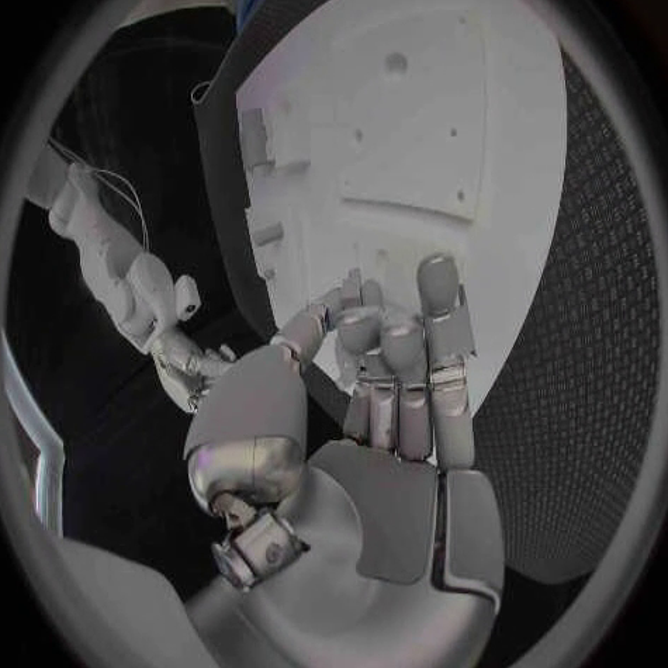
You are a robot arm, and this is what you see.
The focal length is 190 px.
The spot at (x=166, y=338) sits 214 mm from the camera.
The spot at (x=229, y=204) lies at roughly 377 mm from the camera.
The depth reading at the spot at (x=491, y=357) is 119 mm.
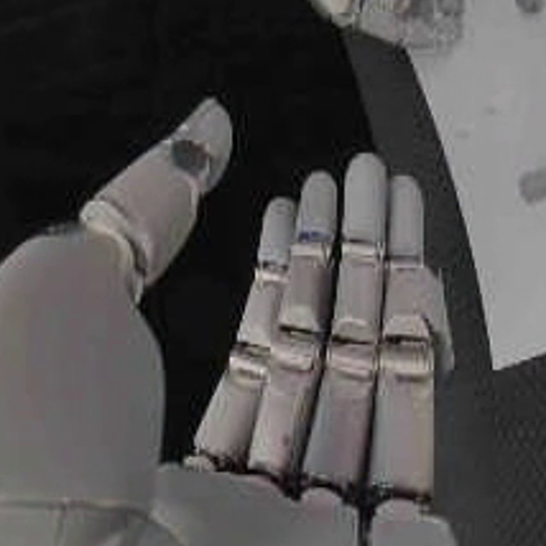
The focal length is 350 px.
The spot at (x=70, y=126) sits 808 mm from the camera.
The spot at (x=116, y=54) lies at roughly 921 mm from the camera.
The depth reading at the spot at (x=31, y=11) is 983 mm.
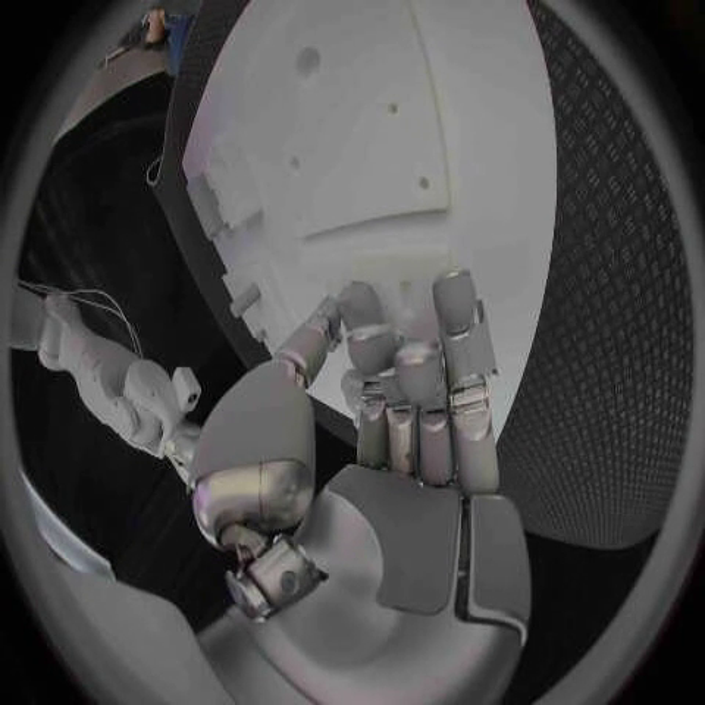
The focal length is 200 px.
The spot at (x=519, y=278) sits 81 mm from the camera.
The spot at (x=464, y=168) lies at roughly 69 mm from the camera.
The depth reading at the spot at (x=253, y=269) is 202 mm.
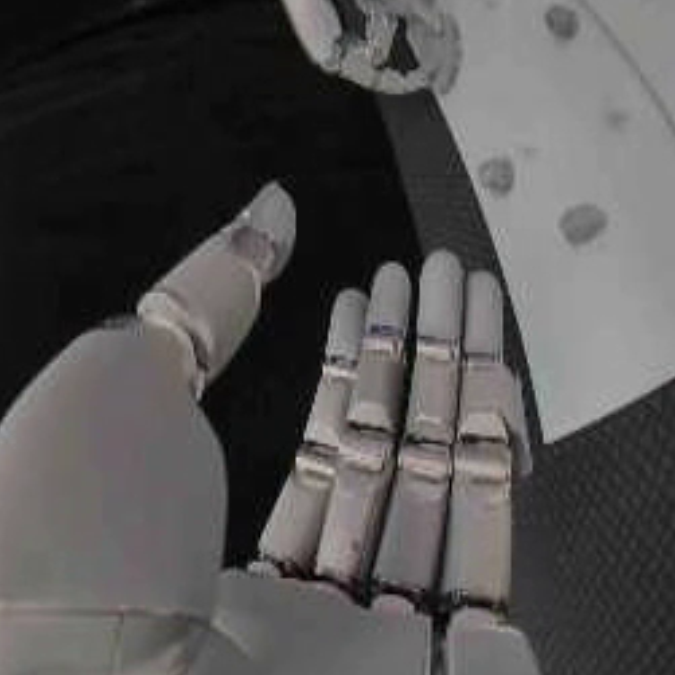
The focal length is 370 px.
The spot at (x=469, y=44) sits 292 mm from the camera.
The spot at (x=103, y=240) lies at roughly 766 mm from the camera.
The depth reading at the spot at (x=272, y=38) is 1237 mm.
